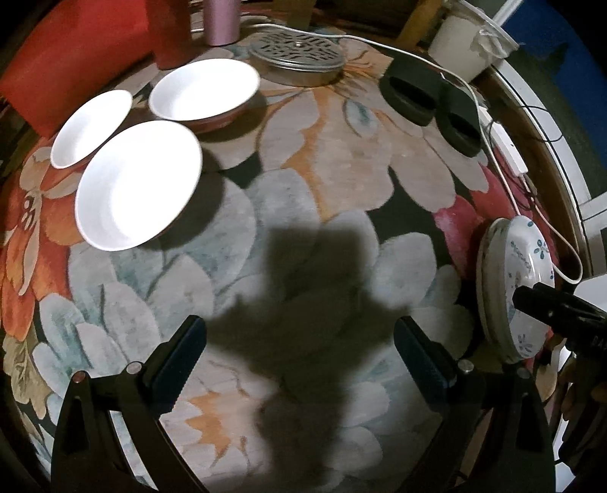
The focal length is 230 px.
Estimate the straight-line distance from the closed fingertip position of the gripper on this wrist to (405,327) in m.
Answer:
0.06

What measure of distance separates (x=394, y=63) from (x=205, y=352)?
0.47 m

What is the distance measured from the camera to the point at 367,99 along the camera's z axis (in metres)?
0.27

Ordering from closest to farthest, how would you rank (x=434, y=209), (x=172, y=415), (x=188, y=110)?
(x=172, y=415) → (x=188, y=110) → (x=434, y=209)

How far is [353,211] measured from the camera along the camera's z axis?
215 mm

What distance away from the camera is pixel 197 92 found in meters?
0.19

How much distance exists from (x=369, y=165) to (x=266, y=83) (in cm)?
17.2

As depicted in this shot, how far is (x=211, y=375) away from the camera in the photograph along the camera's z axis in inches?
6.14

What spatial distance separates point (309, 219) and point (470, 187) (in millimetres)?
261

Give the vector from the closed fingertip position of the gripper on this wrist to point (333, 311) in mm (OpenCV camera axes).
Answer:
(26, 14, 58)

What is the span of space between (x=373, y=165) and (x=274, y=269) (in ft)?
0.51

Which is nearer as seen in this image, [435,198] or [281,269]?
[281,269]

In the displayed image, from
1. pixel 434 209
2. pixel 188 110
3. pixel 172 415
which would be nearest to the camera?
pixel 172 415

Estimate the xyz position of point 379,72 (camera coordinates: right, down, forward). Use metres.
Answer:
(0.138, -0.322, 0.307)

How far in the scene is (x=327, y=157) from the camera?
0.23 meters

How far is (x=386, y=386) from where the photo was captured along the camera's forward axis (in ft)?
0.59

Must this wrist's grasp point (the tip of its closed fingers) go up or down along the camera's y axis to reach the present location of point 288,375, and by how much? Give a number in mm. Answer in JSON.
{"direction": "down", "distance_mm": 63}

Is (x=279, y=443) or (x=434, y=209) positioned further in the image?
(x=434, y=209)

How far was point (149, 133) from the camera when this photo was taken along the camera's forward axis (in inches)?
5.82

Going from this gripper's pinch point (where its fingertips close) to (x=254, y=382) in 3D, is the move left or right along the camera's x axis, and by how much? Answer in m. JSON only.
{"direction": "left", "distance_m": 0.038}

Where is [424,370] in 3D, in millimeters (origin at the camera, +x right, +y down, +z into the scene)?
(48, 47, 75)

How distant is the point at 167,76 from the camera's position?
0.532 feet

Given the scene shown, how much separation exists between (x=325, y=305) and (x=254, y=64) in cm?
30.8

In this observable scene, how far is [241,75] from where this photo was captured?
18.7 centimetres

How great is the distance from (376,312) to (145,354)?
203 mm

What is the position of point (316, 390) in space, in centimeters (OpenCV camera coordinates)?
(1.1, 11.3, 16.8)
